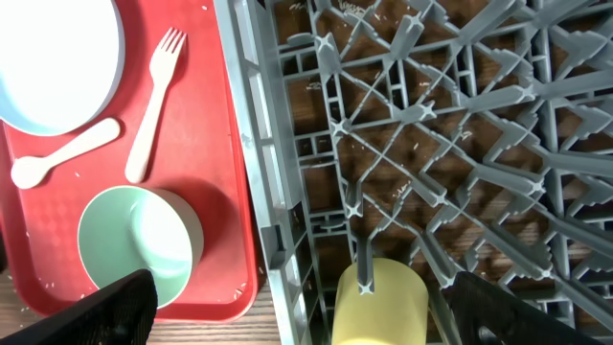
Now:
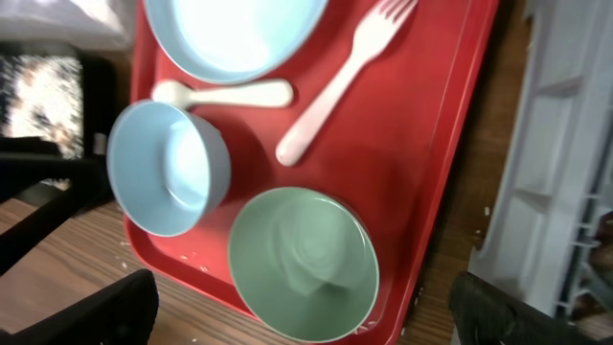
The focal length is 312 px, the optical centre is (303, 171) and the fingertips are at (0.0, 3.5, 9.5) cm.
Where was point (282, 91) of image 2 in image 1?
[112, 126]
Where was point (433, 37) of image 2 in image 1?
[205, 55]
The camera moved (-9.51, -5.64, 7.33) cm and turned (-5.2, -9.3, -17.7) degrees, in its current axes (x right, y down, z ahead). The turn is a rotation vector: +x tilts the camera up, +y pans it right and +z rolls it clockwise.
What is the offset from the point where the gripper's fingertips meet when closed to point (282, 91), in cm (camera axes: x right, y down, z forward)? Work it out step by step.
Match in image 1: (112, 126)
Lens distortion: small
Without the rotation = (112, 126) rotated by (5.2, 9.3, 17.7) degrees = (197, 56)
Disparity in x = 197 - 282 = -85 px
Pixels from centre = 197 - 303 = -106 px
Depth = (focal length * move right - pixels from centre * move ahead) / disparity = (312 * (-9.51) - (-106) * 7.33) / (-85) = (-2967.12 - (-776.98)) / (-85) = -2190.14 / (-85) = 25.8 cm
Right of the camera = (x - centre x) * depth / focal length = (282 - 303) * 25.8 / 312 = -1.7 cm
Down from the camera = (y - centre y) * depth / focal length = (91 - 171) * 25.8 / 312 = -6.6 cm
Offset = (right, down, depth) - fingertips = (-1.7, -6.6, 25.8) - (0.0, 3.5, 9.5) = (-1.7, -10.1, 16.3) cm
Is that point where the fingertips would close? no
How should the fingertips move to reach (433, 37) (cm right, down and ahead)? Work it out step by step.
Match in image 1: (205, 55)
Lens distortion: small
Without the rotation = (205, 55) rotated by (5.2, 9.3, 17.7) degrees = (299, 8)
Disparity in x = 299 - 433 = -134 px
Pixels from centre = 299 - 303 = -4 px
Depth = (focal length * move right - pixels from centre * move ahead) / disparity = (312 * (-9.51) - (-4) * 7.33) / (-134) = (-2967.12 - (-29.32)) / (-134) = -2937.8 / (-134) = 21.9 cm
Right of the camera = (x - centre x) * depth / focal length = (433 - 303) * 21.9 / 312 = 9.1 cm
Down from the camera = (y - centre y) * depth / focal length = (37 - 171) * 21.9 / 312 = -9.4 cm
Offset = (right, down, depth) - fingertips = (9.1, -9.4, 21.9) - (0.0, 3.5, 9.5) = (9.1, -12.9, 12.4) cm
Is that point where the fingertips would close? no
